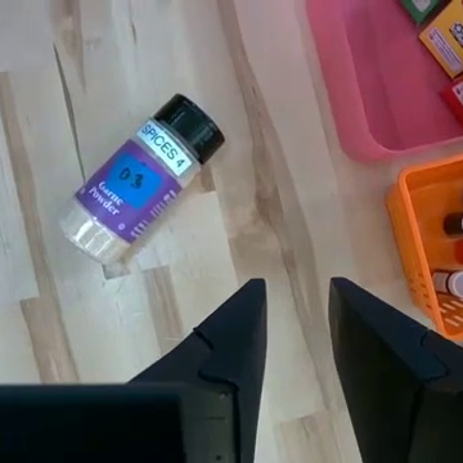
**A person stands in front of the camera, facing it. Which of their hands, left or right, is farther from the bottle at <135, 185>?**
left

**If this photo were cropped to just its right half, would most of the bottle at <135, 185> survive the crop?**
no

